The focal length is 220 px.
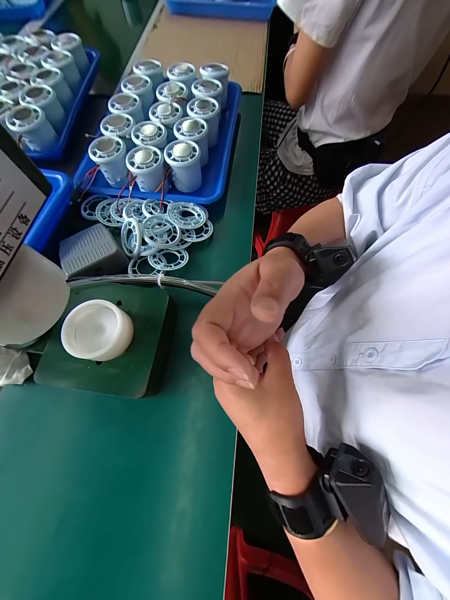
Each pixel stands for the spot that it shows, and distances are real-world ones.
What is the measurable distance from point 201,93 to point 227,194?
18.3cm

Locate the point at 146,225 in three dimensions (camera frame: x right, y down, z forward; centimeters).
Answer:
(-11.6, -11.0, 31.7)

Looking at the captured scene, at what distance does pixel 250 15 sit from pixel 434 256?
88.4cm

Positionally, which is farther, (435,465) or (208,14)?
(208,14)

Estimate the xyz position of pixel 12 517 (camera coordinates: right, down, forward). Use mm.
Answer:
(-225, 231, 230)

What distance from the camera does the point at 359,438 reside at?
18.3 cm

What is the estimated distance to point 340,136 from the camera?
55.1 centimetres

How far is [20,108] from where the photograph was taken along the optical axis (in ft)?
1.135

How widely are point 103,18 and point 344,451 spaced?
2.197 meters

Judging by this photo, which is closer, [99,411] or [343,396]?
[343,396]

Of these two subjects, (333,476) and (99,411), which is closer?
(333,476)

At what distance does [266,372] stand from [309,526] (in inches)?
4.49

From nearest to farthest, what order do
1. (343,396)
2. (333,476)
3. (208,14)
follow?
(333,476)
(343,396)
(208,14)

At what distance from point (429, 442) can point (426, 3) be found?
711 mm

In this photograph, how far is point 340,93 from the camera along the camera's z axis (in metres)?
0.491

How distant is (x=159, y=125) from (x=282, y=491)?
0.505 m

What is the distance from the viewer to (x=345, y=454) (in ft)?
0.545

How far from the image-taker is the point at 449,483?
13.1 centimetres

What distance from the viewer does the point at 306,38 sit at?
412 mm

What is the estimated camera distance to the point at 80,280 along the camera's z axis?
269 mm

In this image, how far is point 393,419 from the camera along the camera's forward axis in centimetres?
16.0

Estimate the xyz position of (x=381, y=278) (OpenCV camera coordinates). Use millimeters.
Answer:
(147, -20, 202)

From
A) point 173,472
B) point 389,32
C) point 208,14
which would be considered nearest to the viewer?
point 173,472
